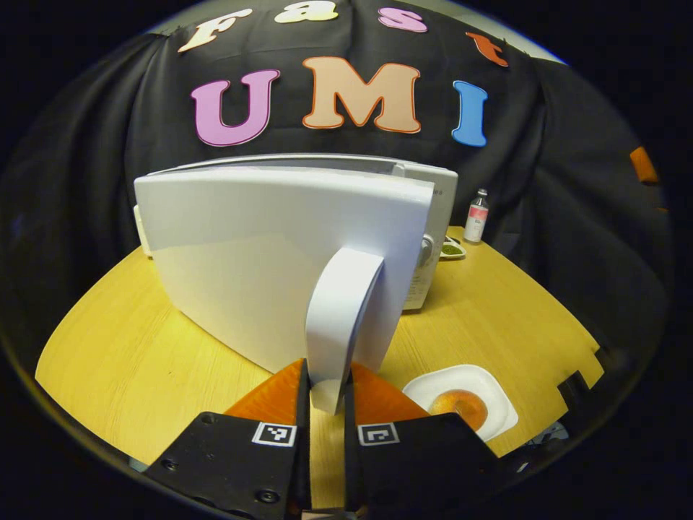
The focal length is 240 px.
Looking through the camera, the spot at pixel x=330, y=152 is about 568 mm away.
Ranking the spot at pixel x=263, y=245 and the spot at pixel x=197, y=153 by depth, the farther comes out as the spot at pixel x=197, y=153.
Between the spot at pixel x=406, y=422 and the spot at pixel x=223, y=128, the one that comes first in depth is the spot at pixel x=406, y=422.
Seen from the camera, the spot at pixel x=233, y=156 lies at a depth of 568 mm.
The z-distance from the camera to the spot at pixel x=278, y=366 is 194 mm.
